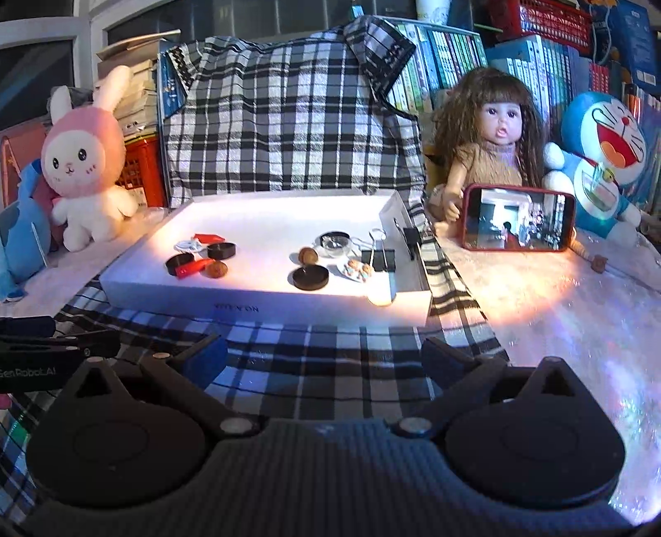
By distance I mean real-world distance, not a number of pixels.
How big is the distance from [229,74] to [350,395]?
0.460m

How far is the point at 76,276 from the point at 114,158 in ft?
0.635

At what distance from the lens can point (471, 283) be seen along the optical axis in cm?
27.8

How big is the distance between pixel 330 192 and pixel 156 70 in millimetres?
413

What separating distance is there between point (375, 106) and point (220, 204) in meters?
0.269

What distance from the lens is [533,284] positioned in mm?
268

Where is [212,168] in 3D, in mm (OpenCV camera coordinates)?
(-171, -142, 428)

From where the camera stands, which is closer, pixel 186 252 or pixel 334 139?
pixel 186 252

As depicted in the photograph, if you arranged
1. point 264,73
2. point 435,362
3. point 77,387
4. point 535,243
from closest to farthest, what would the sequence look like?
1. point 77,387
2. point 435,362
3. point 535,243
4. point 264,73

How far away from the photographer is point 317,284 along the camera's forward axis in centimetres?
27.6

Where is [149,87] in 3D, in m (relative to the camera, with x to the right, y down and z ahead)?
(-0.308, -0.304, 0.407)

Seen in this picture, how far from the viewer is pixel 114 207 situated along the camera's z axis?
1.395 ft

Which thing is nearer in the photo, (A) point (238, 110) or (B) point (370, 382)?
(B) point (370, 382)

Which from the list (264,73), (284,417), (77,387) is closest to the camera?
(77,387)

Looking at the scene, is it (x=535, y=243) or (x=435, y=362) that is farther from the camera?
(x=535, y=243)

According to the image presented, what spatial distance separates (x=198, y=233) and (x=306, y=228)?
147mm

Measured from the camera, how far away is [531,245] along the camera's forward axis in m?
0.324

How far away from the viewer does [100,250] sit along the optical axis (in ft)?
1.261

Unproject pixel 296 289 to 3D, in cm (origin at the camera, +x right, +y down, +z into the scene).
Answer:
(-2.8, 2.5, 27.8)

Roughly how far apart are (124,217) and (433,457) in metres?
0.575

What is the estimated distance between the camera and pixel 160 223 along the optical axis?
1.167ft

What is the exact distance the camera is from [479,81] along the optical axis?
1.008ft

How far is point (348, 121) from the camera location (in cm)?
41.4
